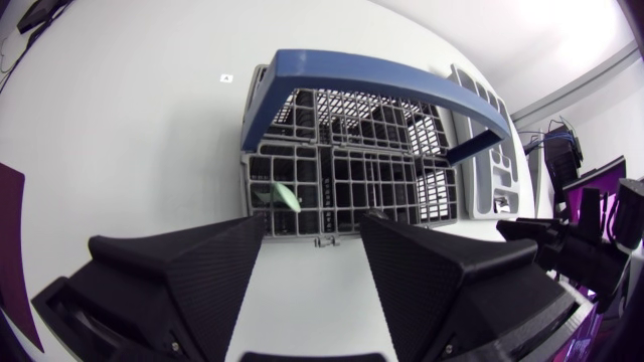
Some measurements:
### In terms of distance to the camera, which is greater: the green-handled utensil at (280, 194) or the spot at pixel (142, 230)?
the spot at pixel (142, 230)

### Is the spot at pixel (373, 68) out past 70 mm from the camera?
yes

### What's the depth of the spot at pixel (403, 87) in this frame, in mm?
94 mm

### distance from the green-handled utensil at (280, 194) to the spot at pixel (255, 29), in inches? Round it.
13 in

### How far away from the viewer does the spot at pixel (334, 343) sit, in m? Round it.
0.24 m

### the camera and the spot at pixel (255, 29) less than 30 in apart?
yes

